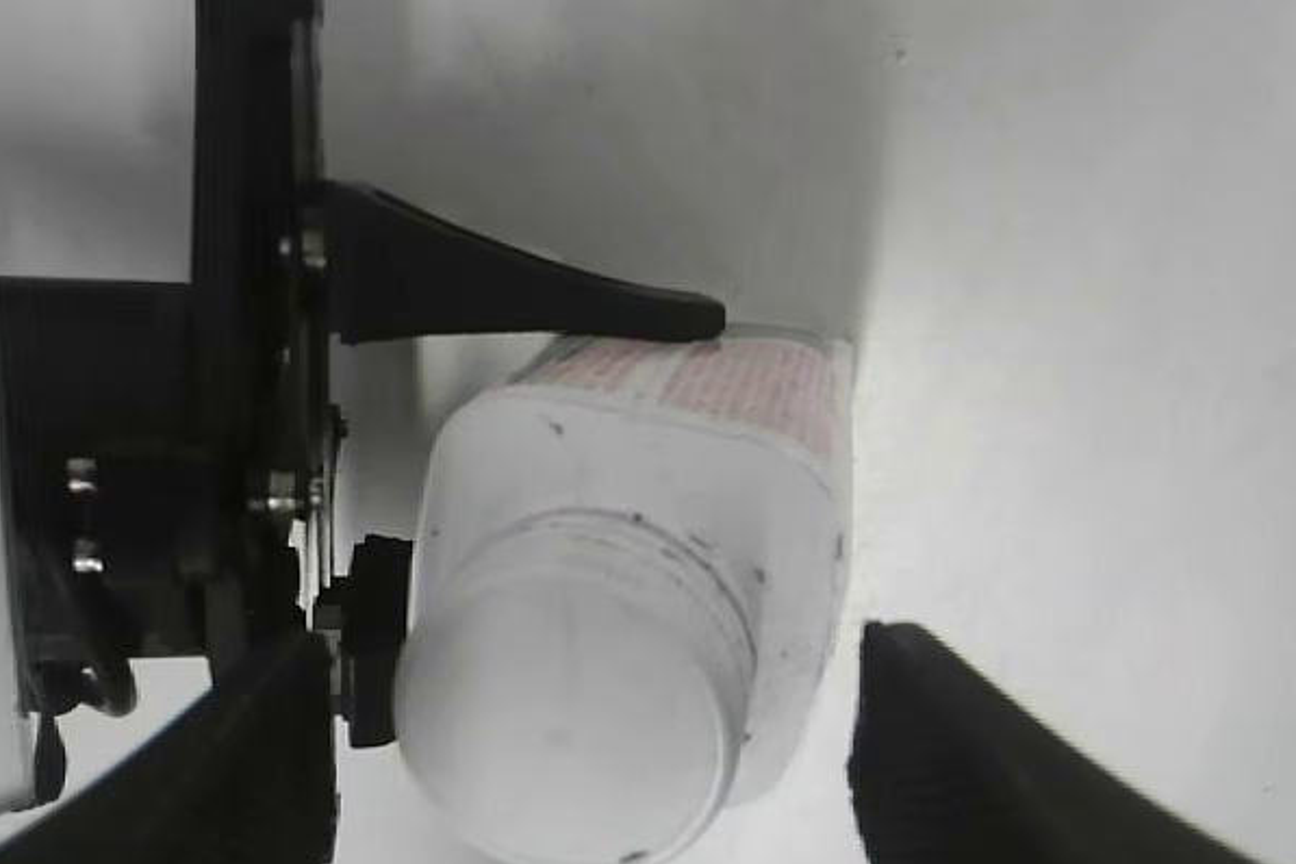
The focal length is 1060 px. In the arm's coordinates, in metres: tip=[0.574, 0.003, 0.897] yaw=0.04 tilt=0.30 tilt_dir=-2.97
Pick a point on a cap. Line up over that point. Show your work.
Cap: at (569, 728)
Spot straight below the gripper: (595, 704)
Gap right in the picture ≈ 0.001 m
Gap up in the picture ≈ 0.008 m, after correcting for the viewing angle (in raw pixels, the point is below the landing spot)
Picture right, in the arm's axes = (cos(yaw), sin(yaw)) = (cos(0.04), sin(0.04)) = (0.999, 0.040)
Picture up, in the arm's axes = (-sin(yaw), cos(yaw)) = (-0.040, 0.999)
Move = gap right × picture right + gap up × picture up = 0.001 × (0.999, 0.040) + 0.008 × (-0.040, 0.999) = (0.001, 0.008) m
New position = tip + move = (0.574, 0.003) + (0.001, 0.008) = (0.575, 0.011) m
Length of the move = √(0.001² + 0.008²) = 0.008 m
Lined up before the move (within 0.02 m)? 0.008 < 0.02, so yes
